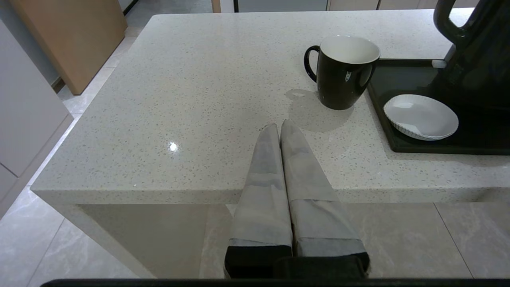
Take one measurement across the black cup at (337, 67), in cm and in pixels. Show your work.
Actual size ≈ 11.8 cm
Opposite edges: (322, 104), (350, 36)
Apparent size = √((350 − 322)² + (104 − 36)²) = 74 px
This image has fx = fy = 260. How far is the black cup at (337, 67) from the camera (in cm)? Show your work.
Depth = focal length × actual size / apparent size = 260 × 11.8 / 74 = 41.5 cm
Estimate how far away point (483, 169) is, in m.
0.350
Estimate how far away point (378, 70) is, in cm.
51.5
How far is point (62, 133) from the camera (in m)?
1.636
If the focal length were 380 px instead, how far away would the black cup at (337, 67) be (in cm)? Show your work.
Depth = focal length × actual size / apparent size = 380 × 11.8 / 74 = 60.6 cm
